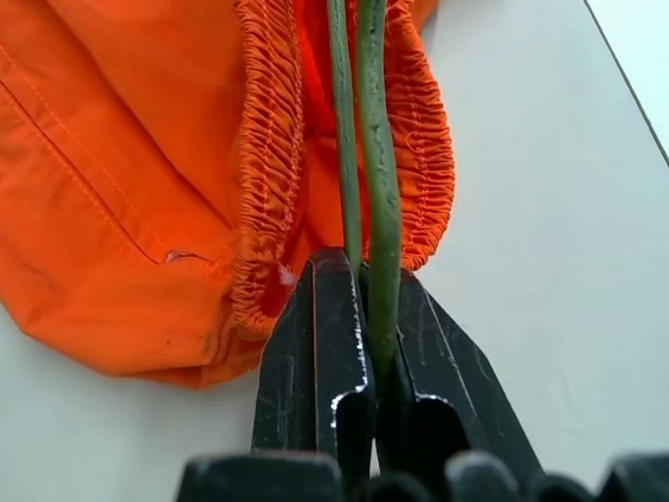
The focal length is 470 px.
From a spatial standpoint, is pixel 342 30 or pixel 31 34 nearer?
pixel 342 30

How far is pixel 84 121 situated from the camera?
16.3 centimetres

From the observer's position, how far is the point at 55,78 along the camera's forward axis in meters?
0.17

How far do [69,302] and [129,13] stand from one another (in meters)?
0.10

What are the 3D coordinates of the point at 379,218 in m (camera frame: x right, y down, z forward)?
(0.006, -0.004, 0.064)

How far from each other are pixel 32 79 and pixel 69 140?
31 mm

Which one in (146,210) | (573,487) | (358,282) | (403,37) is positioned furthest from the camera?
(146,210)

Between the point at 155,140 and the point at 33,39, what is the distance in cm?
7.0

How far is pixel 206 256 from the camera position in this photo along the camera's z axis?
145mm

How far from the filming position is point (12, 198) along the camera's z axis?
0.15 meters

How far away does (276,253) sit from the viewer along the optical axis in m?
0.10

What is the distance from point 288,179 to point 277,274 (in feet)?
0.07

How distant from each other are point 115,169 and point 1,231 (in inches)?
1.66

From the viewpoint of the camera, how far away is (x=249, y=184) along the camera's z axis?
99mm

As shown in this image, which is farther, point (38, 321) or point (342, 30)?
point (38, 321)

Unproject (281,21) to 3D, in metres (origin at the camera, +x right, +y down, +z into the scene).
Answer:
(-0.012, -0.052, 0.104)

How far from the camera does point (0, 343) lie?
14.2 centimetres

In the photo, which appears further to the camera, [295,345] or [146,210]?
[146,210]

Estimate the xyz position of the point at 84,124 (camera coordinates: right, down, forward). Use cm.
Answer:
(-8.9, -4.5, 16.2)

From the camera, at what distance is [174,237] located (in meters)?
0.15

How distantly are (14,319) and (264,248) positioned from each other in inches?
3.81

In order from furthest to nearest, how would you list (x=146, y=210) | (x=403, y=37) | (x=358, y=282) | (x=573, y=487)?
(x=146, y=210), (x=403, y=37), (x=358, y=282), (x=573, y=487)

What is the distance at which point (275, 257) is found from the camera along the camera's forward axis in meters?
0.10
